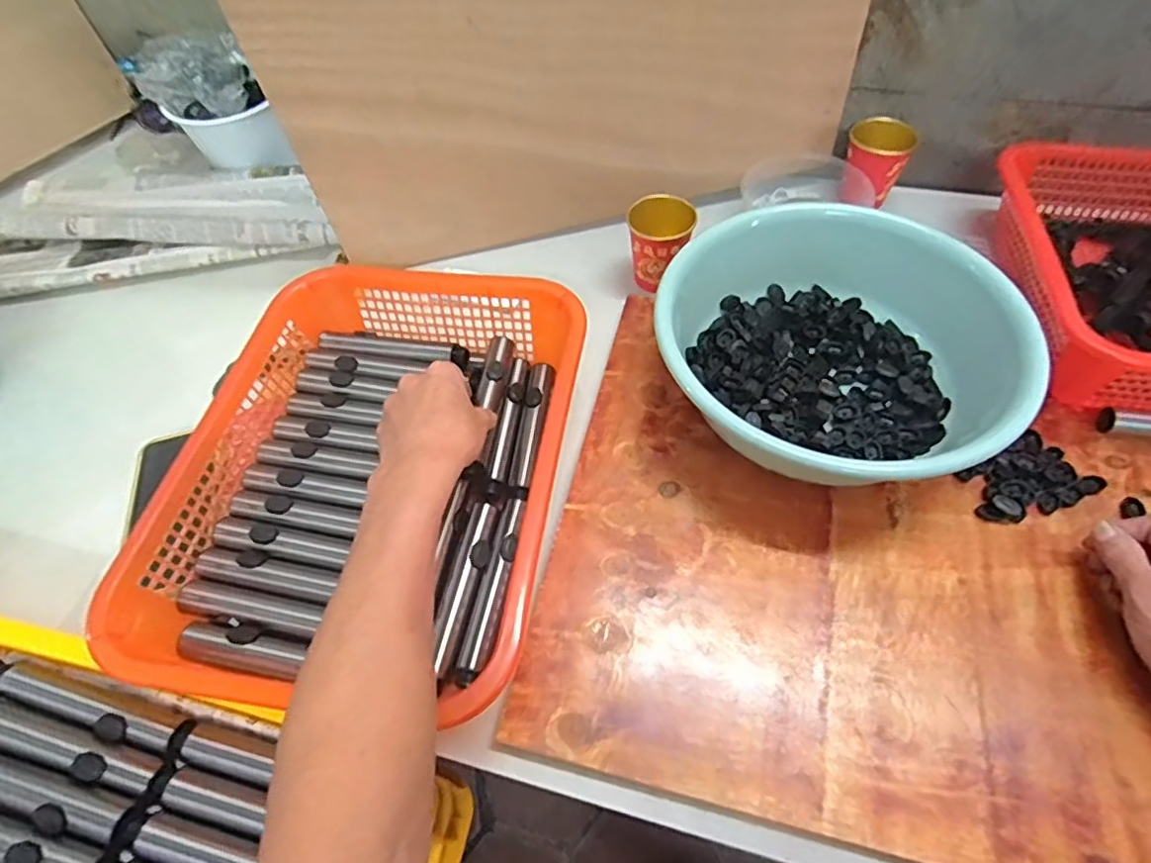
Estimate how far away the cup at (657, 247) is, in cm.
67.2
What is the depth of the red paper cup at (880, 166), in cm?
72.7
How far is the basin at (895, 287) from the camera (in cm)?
54.4
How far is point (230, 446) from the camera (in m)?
0.471
